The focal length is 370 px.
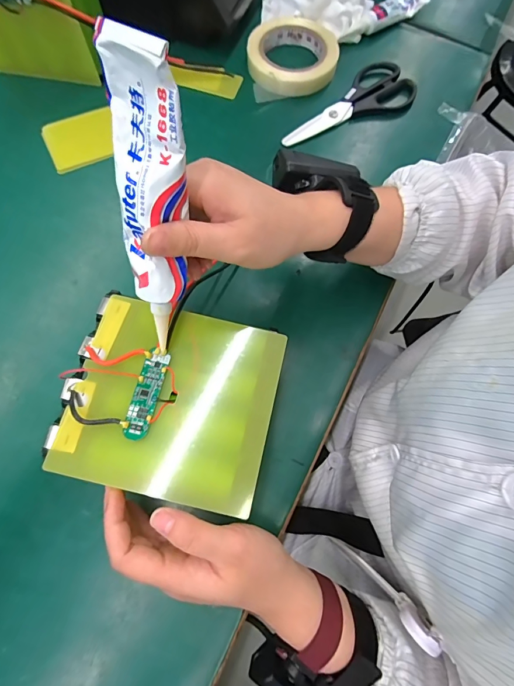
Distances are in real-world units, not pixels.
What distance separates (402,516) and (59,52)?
58.5 cm

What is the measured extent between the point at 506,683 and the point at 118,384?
28.4 cm

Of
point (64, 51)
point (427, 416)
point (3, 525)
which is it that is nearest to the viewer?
point (427, 416)

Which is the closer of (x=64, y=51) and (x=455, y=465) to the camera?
(x=455, y=465)

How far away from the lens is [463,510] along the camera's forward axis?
0.723 feet

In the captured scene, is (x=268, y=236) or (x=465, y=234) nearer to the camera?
(x=268, y=236)

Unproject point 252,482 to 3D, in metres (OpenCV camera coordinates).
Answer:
(-0.003, 0.099, 0.260)

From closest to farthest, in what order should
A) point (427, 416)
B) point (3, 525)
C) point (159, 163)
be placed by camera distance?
point (159, 163)
point (427, 416)
point (3, 525)

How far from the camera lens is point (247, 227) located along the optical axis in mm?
222

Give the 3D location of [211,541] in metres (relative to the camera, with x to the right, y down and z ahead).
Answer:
(-0.028, 0.125, 0.231)

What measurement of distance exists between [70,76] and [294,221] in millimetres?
410

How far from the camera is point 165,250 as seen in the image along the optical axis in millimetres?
210

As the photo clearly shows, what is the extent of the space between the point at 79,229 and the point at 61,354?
13.8cm

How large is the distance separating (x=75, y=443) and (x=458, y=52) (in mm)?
663

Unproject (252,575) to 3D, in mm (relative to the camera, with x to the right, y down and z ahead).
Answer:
(-3, 148, 234)

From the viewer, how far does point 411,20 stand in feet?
1.707

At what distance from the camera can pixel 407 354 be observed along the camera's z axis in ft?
1.382

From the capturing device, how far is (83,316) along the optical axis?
363mm

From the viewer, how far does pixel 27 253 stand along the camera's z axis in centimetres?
37.8

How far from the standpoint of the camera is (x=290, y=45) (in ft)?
1.616

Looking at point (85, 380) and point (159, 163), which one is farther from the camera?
point (85, 380)

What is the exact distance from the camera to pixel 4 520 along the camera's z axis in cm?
30.2

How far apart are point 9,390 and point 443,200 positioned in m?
0.407
